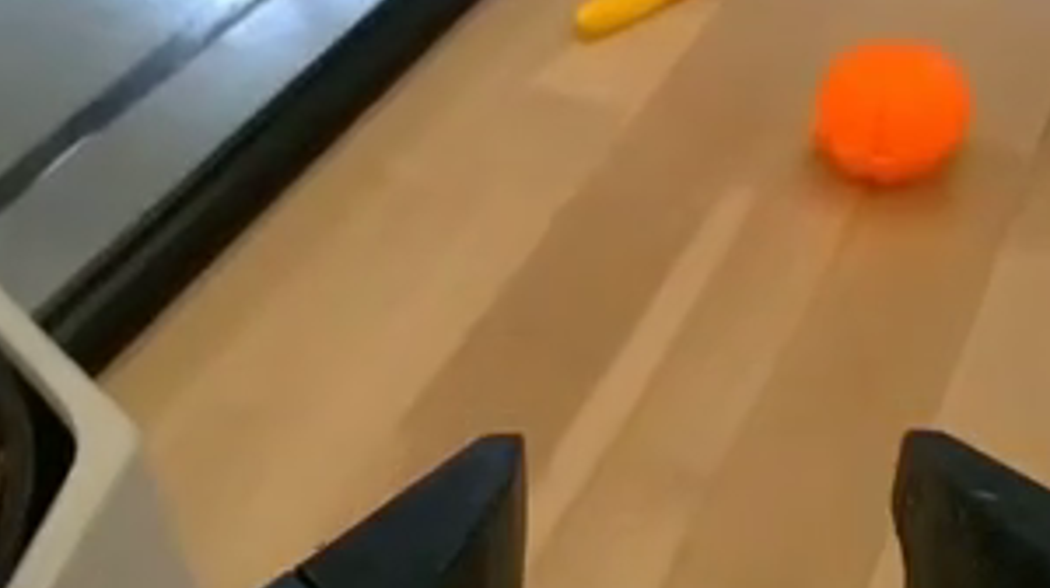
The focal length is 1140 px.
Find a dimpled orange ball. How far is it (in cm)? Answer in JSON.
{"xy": [890, 96], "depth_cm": 37.9}
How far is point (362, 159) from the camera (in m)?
0.420
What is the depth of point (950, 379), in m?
0.329
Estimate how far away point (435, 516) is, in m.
0.084
